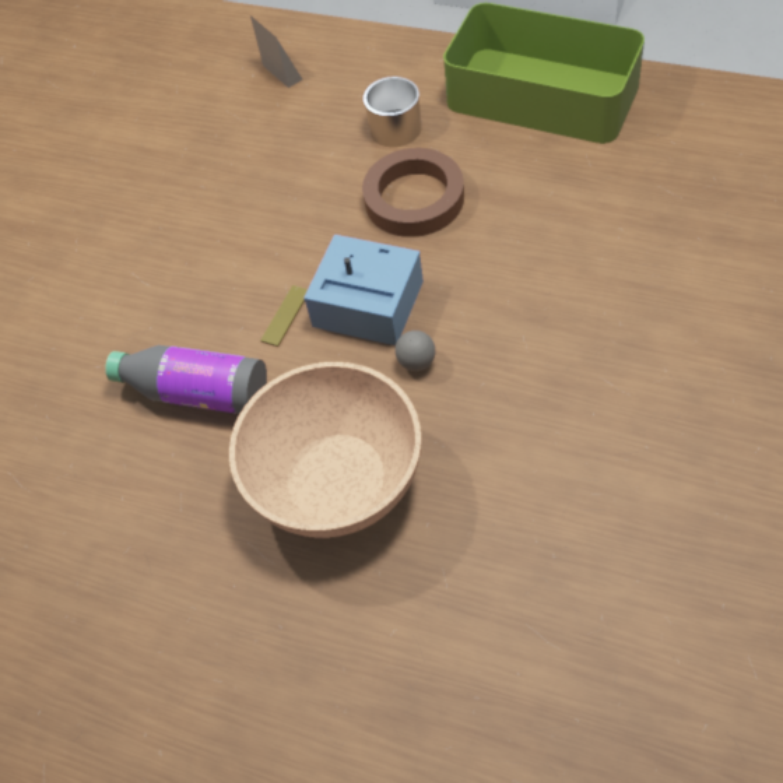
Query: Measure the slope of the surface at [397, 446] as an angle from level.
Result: 53 degrees
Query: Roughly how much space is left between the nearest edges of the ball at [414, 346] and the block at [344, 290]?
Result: 0.4 in
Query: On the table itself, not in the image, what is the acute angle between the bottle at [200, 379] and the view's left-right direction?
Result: 13 degrees
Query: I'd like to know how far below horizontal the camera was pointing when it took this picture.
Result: 56 degrees
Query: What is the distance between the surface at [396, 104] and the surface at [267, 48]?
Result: 6.9 in
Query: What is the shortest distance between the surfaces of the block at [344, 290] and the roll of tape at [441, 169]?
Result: 2.1 in
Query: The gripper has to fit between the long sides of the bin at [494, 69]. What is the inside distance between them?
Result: 4.4 in
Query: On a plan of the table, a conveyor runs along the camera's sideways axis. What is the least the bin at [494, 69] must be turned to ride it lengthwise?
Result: 23 degrees
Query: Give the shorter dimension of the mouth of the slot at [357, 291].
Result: 0.5 in
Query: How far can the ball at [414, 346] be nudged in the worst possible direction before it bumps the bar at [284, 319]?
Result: 4.8 in
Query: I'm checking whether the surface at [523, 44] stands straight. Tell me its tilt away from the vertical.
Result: 0 degrees
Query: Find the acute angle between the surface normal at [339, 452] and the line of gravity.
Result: 0 degrees
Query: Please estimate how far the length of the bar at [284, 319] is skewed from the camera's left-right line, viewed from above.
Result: 67 degrees
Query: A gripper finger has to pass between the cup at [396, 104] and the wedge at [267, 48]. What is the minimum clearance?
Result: 4.8 in
